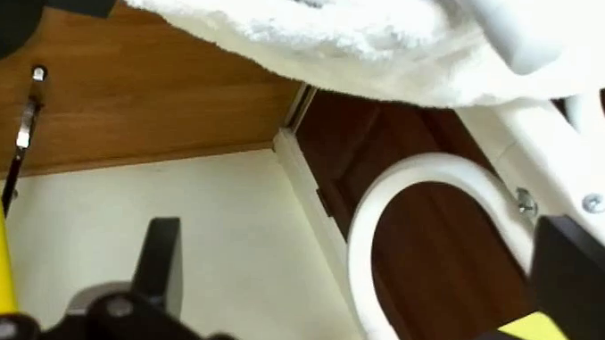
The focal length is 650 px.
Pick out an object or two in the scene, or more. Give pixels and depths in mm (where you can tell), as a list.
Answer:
- towel [305,24]
- bare hook [362,242]: 427 mm

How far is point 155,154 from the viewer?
2.045 meters

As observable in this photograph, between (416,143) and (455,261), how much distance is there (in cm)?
29.8

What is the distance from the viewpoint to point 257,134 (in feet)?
7.055

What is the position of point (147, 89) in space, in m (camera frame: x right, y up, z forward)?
(-0.429, 0.222, 1.770)

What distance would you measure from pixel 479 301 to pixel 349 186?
52.7cm

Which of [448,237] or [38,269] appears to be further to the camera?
[38,269]

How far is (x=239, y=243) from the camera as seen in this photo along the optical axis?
193.5 centimetres

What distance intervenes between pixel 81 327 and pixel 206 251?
5.908 ft

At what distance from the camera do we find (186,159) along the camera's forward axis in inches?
82.92

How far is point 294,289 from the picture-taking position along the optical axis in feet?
6.201

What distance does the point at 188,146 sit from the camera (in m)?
2.069

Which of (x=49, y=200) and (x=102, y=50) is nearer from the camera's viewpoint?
(x=102, y=50)

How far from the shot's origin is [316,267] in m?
1.959

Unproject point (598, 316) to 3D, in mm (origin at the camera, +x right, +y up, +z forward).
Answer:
(59, -29, 139)

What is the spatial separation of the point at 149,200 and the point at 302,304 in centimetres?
55.8

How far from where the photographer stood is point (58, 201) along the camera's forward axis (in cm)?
194.0

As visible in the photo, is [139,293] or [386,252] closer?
[139,293]
